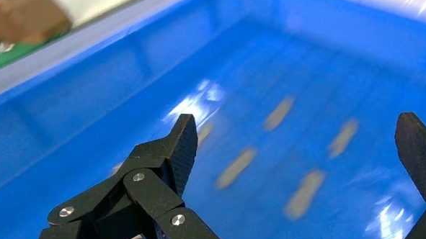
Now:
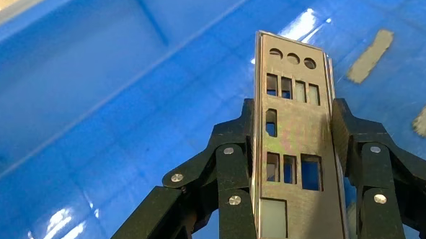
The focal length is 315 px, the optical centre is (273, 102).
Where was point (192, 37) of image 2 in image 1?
[70, 137]
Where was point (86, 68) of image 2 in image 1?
out of view
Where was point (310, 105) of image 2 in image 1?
hidden
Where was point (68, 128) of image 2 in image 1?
out of view
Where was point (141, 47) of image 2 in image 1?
[25, 148]
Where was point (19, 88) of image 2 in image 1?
out of view
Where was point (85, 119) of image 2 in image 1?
out of view
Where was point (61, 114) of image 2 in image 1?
out of view
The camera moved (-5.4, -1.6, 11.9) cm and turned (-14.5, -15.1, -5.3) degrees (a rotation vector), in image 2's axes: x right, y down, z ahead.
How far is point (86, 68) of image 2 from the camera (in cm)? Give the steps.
Match in image 1: out of view, so can't triangulate
Depth ≈ 18.9 cm
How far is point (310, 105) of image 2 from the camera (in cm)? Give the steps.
Match in image 1: hidden, so can't triangulate
Depth ≈ 16.4 cm
